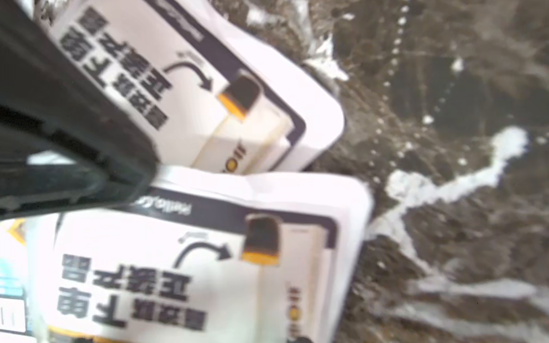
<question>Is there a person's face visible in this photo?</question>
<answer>No, there isn't.</answer>
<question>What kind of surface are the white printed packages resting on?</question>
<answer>A dark brown, marble-patterned surface with white veins.</answer>
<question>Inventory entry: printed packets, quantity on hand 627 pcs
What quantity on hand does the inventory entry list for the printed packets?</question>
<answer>The entry lists 627 pcs on hand.</answer>
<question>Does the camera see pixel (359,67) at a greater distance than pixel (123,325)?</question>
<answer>Yes.</answer>
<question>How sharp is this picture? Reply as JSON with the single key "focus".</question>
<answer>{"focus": "somewhat blurry"}</answer>
